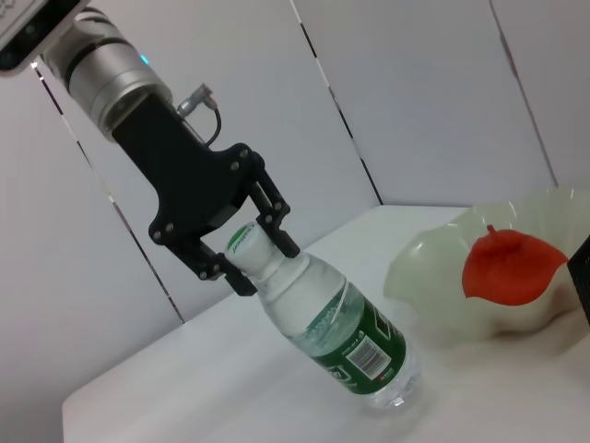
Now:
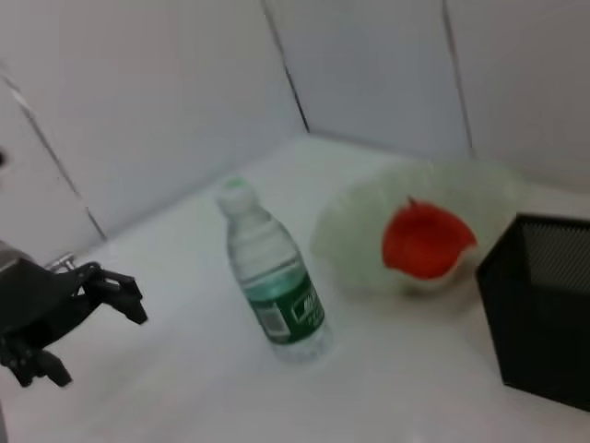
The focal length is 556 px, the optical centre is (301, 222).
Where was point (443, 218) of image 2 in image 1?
[529, 241]
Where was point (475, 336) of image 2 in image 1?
[584, 367]
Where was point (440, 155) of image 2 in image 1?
[521, 199]
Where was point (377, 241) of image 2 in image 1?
[459, 284]
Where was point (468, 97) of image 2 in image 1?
[543, 128]
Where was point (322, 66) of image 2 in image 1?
[387, 132]
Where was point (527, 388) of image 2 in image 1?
out of view
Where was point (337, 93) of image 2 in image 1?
[406, 155]
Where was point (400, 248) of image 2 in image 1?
[483, 279]
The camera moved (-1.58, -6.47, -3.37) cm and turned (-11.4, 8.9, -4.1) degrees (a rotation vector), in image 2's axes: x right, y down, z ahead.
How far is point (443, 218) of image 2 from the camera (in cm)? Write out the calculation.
Match in image 1: (529, 241)
Lens distortion: small
Without the rotation = (529, 241) rotated by (11.4, -8.9, 4.1) degrees = (437, 144)
Parallax in y = 144 − 218 = -74 px
Pixels from centre = 144 − 222 = -78 px
Depth = (focal length × move down − pixels from centre × move ahead) ÷ parallax = (556 × (-6.47) − (-78) × (-3.37)) ÷ (-74) = (-3597.32 − 262.86) ÷ (-74) = -3860.18 ÷ (-74) = 52.2 cm
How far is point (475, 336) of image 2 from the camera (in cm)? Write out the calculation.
Match in image 1: (584, 367)
Lens distortion: small
Without the rotation = (584, 367) rotated by (11.4, -8.9, 4.1) degrees = (469, 263)
Parallax in y = 263 − 336 = -73 px
Pixels from centre = 263 − 222 = 41 px
Depth = (focal length × move down − pixels from centre × move ahead) ÷ parallax = (556 × (-6.47) − 41 × (-3.37)) ÷ (-73) = (-3597.32 − (-138.17)) ÷ (-73) = -3459.15 ÷ (-73) = 47.4 cm
